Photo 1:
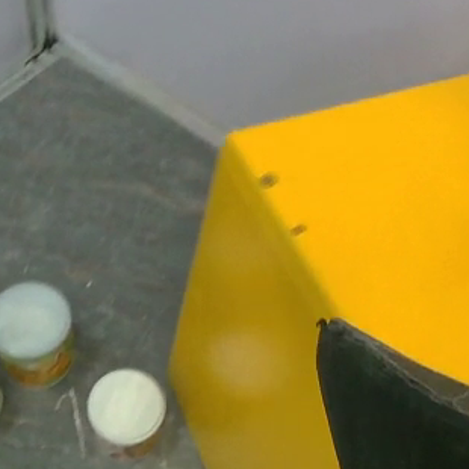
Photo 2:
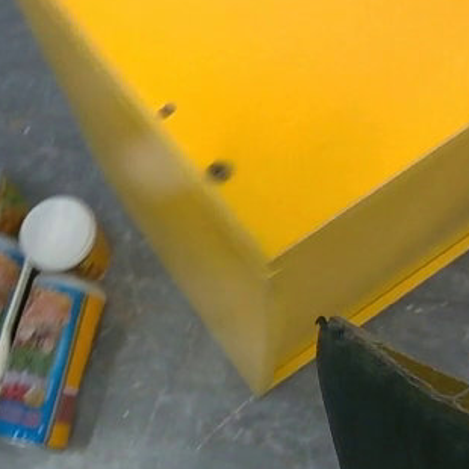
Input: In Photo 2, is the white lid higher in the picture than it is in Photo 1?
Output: yes
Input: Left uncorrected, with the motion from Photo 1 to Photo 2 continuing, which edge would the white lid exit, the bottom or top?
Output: top
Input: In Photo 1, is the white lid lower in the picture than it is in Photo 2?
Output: yes
